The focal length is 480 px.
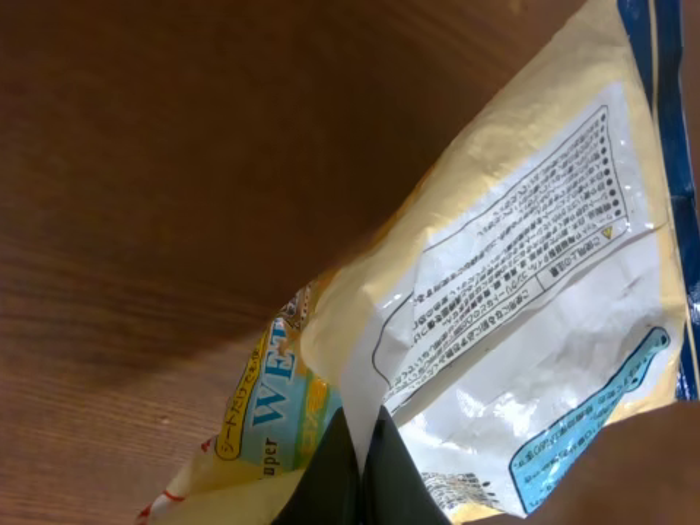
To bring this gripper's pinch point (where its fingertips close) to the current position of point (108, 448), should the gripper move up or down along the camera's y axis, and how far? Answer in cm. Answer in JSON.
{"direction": "down", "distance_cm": 3.9}

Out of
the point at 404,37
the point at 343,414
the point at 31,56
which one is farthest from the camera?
the point at 404,37

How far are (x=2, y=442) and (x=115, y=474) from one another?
4.1 centimetres

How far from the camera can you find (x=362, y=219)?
0.213 m

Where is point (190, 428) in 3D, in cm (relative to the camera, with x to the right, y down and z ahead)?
(-6.6, 6.9, 19.7)

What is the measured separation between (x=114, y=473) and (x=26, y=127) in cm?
13.4

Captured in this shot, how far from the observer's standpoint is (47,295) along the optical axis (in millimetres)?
176

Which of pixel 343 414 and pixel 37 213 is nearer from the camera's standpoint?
pixel 343 414

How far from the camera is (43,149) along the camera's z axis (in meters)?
0.170

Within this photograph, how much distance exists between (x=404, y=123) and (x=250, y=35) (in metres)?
0.074

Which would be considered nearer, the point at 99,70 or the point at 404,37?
the point at 99,70

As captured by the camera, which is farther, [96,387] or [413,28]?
[413,28]

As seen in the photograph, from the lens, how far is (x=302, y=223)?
204 millimetres

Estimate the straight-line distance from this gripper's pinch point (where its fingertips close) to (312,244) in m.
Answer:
0.120

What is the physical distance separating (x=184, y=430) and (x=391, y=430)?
5.70 inches

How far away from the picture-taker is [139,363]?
188mm

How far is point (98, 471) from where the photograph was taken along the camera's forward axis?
7.37 inches

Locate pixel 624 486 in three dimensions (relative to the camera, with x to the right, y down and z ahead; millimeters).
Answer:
(174, 142, 290)

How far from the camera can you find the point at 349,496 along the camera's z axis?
62mm

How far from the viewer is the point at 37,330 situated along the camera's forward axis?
17.6 centimetres

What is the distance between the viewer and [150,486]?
0.637 feet

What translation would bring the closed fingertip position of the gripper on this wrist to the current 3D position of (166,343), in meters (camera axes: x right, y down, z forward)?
(-0.075, -0.002, 0.096)

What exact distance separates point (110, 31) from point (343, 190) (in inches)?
4.12

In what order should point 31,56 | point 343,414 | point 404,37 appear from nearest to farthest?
point 343,414, point 31,56, point 404,37

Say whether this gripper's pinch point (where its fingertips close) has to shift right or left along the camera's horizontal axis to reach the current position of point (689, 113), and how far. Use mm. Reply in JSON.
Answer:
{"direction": "right", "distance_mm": 200}

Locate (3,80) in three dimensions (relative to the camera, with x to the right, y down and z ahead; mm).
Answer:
(-118, -62, 164)
